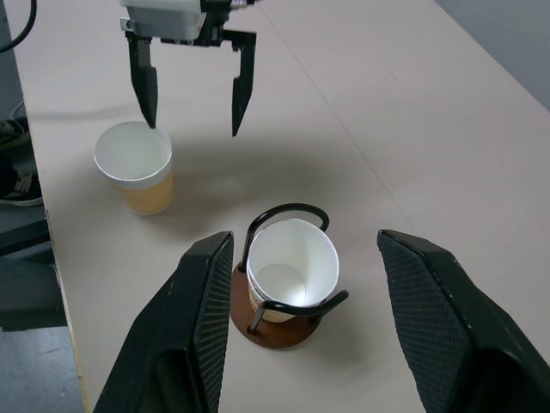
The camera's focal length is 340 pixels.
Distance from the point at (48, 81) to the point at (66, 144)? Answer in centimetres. I get 11.5 centimetres.
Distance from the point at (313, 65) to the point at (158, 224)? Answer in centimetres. I get 34.2 centimetres.
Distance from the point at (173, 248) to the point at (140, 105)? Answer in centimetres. I get 15.2 centimetres.
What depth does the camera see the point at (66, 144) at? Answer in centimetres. It's roughly 42.7 centimetres from the lens.
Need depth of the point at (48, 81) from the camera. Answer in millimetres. 467 millimetres.
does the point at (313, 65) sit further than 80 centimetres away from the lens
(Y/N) N.
